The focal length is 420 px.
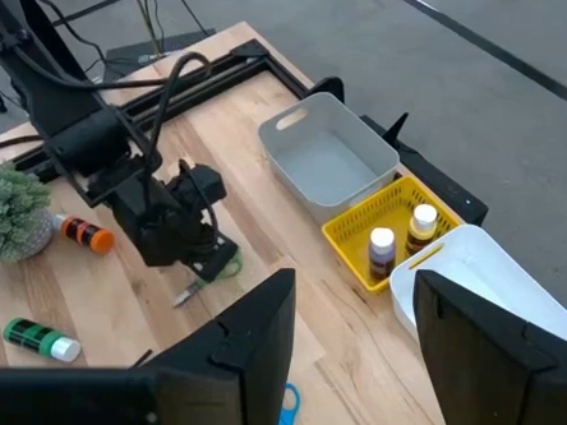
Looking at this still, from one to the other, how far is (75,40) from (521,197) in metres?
2.445

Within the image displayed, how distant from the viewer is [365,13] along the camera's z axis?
2.354 m

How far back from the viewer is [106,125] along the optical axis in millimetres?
399

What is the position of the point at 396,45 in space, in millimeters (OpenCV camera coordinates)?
(606, -895, 2172)

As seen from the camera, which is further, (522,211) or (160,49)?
(160,49)

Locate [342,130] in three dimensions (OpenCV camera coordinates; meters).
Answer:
(0.099, -0.135, 0.679)

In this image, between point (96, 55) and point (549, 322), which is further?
point (96, 55)

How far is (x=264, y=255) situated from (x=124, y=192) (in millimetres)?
247

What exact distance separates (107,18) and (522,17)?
2.373 meters

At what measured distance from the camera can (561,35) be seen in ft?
6.699

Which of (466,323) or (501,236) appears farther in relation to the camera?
(501,236)

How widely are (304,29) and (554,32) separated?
1.340 metres

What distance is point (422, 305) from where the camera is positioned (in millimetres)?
96

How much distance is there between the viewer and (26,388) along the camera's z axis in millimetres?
37

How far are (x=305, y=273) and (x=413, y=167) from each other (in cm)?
61.9

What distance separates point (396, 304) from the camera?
48.5cm

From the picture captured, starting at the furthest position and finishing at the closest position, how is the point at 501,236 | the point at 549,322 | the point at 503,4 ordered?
the point at 503,4
the point at 501,236
the point at 549,322

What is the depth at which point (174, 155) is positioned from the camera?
2.447 feet

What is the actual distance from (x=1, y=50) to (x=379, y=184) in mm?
428

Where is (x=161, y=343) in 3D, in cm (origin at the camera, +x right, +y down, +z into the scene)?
(-15.9, 17.3, 55.8)

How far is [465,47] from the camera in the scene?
6.843ft

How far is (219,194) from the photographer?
20.88 inches

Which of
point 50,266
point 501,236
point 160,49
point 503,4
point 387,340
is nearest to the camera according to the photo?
point 387,340
